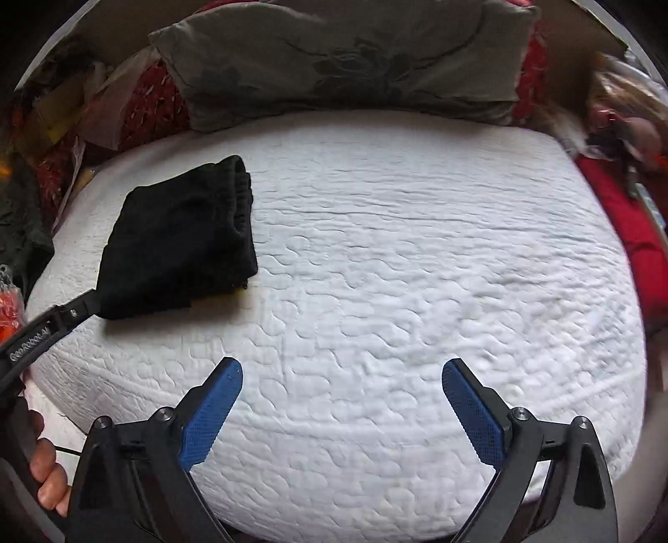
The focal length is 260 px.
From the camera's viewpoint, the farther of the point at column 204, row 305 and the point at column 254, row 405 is the point at column 204, row 305.
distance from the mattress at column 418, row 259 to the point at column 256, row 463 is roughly 21 cm
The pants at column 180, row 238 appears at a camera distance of 18 cm.
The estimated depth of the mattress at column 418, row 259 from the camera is 21 cm.
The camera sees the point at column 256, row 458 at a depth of 16 cm.
